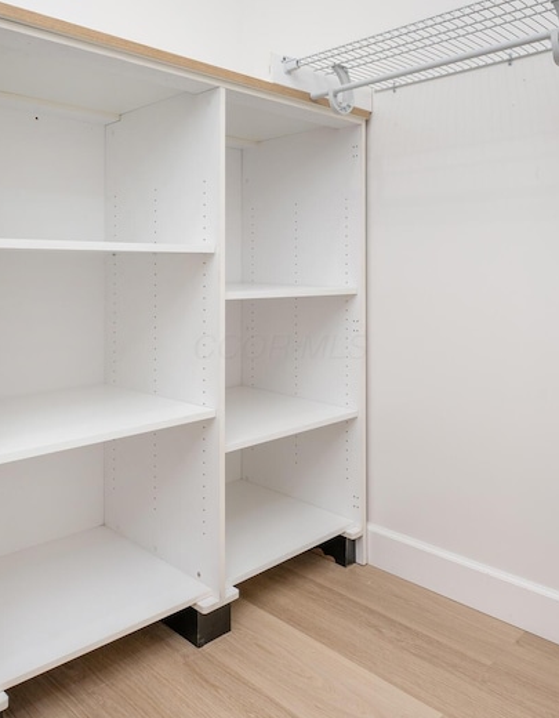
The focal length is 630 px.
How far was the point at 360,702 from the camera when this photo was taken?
4.67 feet

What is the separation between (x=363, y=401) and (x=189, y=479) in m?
0.64

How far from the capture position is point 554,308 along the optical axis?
1.60 m

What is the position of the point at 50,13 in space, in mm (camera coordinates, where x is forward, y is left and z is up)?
(1767, 648, 978)

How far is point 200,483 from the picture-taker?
166cm

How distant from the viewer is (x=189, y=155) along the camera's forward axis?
1.60 m

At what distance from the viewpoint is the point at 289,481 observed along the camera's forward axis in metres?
2.28

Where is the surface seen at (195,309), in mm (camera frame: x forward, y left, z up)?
(1614, 215, 126)

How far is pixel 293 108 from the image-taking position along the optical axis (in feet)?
5.68

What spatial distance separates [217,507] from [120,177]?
3.24 ft

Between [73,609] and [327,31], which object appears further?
[327,31]

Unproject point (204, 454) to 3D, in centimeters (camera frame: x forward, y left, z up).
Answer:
(164, 19, -25)

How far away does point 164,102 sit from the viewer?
1664 mm

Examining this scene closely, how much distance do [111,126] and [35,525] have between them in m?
1.20

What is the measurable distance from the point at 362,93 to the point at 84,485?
4.84 feet

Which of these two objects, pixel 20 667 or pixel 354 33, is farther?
pixel 354 33

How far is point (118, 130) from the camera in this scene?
1843mm

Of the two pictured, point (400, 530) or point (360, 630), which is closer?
point (360, 630)

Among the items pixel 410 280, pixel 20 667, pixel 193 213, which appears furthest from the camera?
pixel 410 280

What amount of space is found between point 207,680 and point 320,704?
0.89 feet

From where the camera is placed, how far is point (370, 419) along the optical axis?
81.1 inches

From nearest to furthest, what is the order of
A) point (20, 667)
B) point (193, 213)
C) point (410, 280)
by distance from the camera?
point (20, 667) → point (193, 213) → point (410, 280)

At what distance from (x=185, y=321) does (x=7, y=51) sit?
717 millimetres
